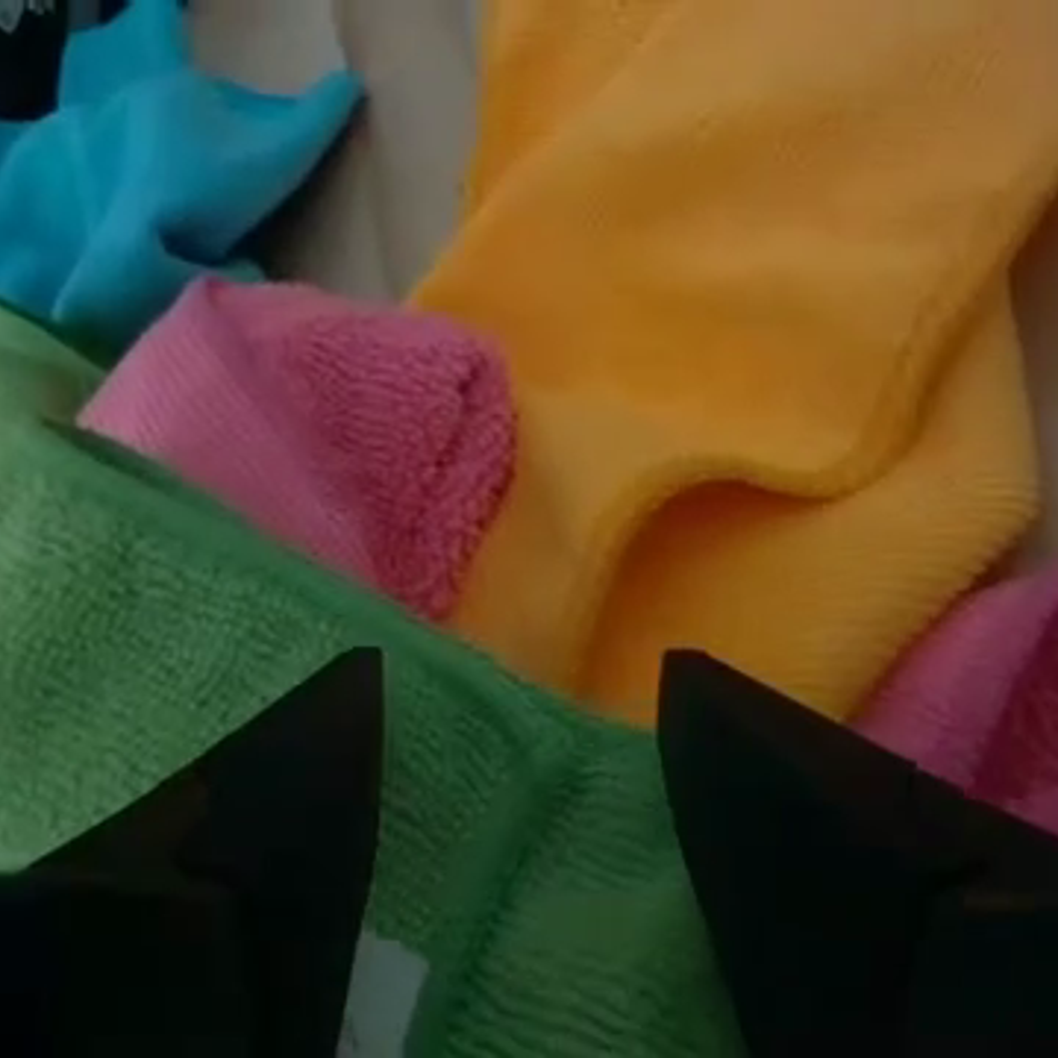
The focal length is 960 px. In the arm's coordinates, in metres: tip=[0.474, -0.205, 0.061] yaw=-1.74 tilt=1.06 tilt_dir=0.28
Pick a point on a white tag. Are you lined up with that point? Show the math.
White tag: pixel (392, 971)
Going straight down, the gripper lands at: (610, 740)
Gap right in the image ~ -0.027 m
Gap up in the image ~ -0.026 m
Image right, in the arm's axes = (cos(yaw), sin(yaw)) = (cos(-1.74), sin(-1.74)) = (-0.168, -0.986)
Image up, in the arm's axes = (-sin(yaw), cos(yaw)) = (0.986, -0.168)
Move = gap right * image right + gap up * image up = -0.027 * (-0.168, -0.986) + (-0.026) * (0.986, -0.168) = (-0.021, 0.031) m
Goal = tip + move = (0.474, -0.205) + (-0.021, 0.031) = (0.453, -0.174) m
Distance to move = sqrt((-0.021)**2 + 0.031**2) = 0.037 m
Lined up (within 0.02 m)? 0.037 >= 0.02, so no
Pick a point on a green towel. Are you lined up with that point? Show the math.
Green towel: pixel (124, 621)
Going straight down, the gripper lands at: (610, 740)
Gap right in the image ~ -0.055 m
Gap up in the image ~ 0.019 m
Image right, in the arm's axes = (cos(yaw), sin(yaw)) = (cos(-1.74), sin(-1.74)) = (-0.168, -0.986)
Image up, in the arm's axes = (-sin(yaw), cos(yaw)) = (0.986, -0.168)
Move = gap right * image right + gap up * image up = -0.055 * (-0.168, -0.986) + 0.019 * (0.986, -0.168) = (0.028, 0.051) m
Goal = tip + move = (0.474, -0.205) + (0.028, 0.051) = (0.502, -0.154) m
Distance to move = sqrt(0.028**2 + 0.051**2) = 0.058 m
Lined up (within 0.02 m)? 0.058 >= 0.02, so no
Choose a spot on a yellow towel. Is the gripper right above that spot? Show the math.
Yellow towel: pixel (771, 166)
Going straight down, the gripper lands at: (610, 740)
Gap right in the image ~ 0.034 m
Gap up in the image ~ 0.097 m
Image right, in the arm's axes = (cos(yaw), sin(yaw)) = (cos(-1.74), sin(-1.74)) = (-0.168, -0.986)
Image up, in the arm's axes = (-sin(yaw), cos(yaw)) = (0.986, -0.168)
Move = gap right * image right + gap up * image up = 0.034 * (-0.168, -0.986) + 0.097 * (0.986, -0.168) = (0.090, -0.050) m
Goal = tip + move = (0.474, -0.205) + (0.090, -0.050) = (0.564, -0.255) m
Distance to move = sqrt(0.090**2 + (-0.050)**2) = 0.103 m
Lined up (within 0.02 m)? 0.103 >= 0.02, so no
